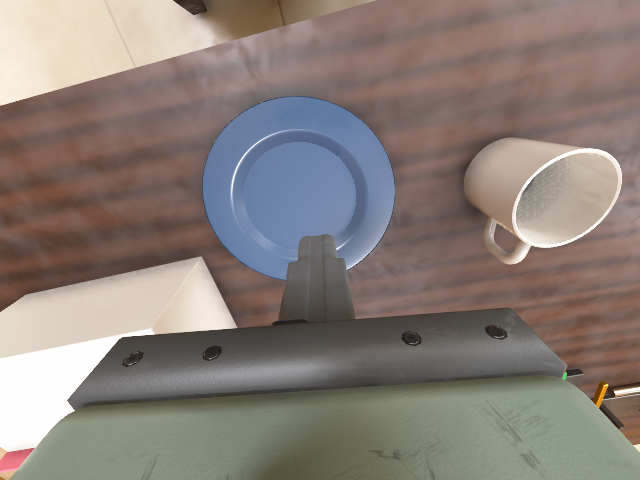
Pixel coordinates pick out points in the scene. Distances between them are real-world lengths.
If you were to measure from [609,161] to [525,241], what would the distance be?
86 mm

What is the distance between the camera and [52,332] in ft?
0.91

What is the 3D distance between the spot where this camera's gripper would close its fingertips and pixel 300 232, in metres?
0.18

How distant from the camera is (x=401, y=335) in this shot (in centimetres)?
6.9

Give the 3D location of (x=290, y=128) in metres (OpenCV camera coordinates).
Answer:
(-0.030, -0.114, 0.279)

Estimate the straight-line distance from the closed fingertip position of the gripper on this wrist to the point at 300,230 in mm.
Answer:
180

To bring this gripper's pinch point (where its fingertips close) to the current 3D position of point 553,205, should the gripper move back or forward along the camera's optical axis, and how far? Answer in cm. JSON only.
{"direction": "forward", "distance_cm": 12.6}

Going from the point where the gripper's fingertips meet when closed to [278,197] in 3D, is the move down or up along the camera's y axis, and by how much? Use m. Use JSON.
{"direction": "up", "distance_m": 0.056}

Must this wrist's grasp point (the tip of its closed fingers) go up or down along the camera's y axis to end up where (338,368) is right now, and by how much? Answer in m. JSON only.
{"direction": "down", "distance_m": 0.023}

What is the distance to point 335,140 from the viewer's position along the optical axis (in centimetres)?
28.6

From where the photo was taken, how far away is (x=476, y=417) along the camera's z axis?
4.9 centimetres

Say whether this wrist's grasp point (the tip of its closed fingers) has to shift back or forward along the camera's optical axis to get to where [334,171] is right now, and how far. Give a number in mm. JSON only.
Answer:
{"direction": "forward", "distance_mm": 145}

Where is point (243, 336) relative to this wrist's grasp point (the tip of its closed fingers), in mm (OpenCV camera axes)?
(-20, 20, -90)

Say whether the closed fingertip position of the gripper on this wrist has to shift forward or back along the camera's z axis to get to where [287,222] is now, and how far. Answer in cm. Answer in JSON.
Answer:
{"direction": "forward", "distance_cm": 17.2}

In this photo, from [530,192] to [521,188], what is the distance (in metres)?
0.12

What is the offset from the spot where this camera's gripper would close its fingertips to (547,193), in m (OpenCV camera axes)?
(0.252, -0.057, 0.137)

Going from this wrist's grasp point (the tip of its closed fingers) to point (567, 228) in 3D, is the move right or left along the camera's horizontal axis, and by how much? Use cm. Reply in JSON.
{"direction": "right", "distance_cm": 24.1}

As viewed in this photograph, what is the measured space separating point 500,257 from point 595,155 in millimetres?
118

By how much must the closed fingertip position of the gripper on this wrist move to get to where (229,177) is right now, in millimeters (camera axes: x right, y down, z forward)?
(-99, -75, 137)

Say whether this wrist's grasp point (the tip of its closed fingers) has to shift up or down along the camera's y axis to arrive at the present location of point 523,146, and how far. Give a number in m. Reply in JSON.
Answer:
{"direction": "up", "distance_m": 0.095}
